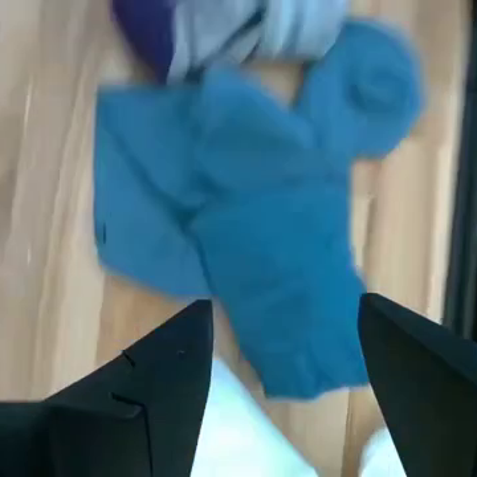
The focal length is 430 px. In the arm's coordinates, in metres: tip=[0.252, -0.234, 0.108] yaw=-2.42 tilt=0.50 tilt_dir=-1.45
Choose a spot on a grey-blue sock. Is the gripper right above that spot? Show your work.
Grey-blue sock: at (266, 266)
Where the gripper would land: (207, 295)
Gap right in the image ~ 0.022 m
Gap up in the image ~ 0.013 m
Image right, in the arm's axes = (cos(yaw), sin(yaw)) = (cos(-2.42), sin(-2.42)) = (-0.751, -0.661)
Image up, in the arm's axes = (-sin(yaw), cos(yaw)) = (0.661, -0.751)
Move = gap right * image right + gap up * image up = 0.022 * (-0.751, -0.661) + 0.013 * (0.661, -0.751) = (-0.008, -0.024) m
Target = tip + move = (0.252, -0.234) + (-0.008, -0.024) = (0.244, -0.258) m
Length of the move = sqrt((-0.008)**2 + (-0.024)**2) = 0.025 m
Lined up (within 0.02 m)? 0.025 >= 0.02, so no
